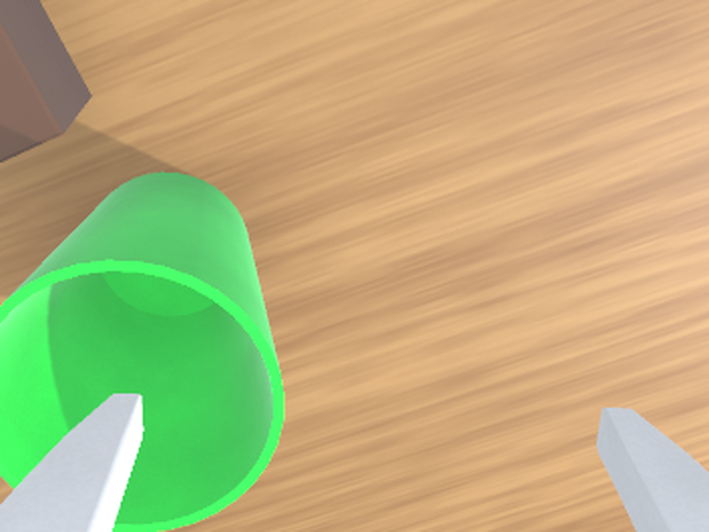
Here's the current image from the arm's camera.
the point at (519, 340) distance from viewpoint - 37.8 centimetres
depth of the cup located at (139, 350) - 33.6 centimetres
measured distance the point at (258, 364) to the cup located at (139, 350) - 6.7 centimetres
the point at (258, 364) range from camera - 28.9 centimetres
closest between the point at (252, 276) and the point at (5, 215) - the point at (252, 276)
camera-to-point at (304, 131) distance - 33.6 centimetres
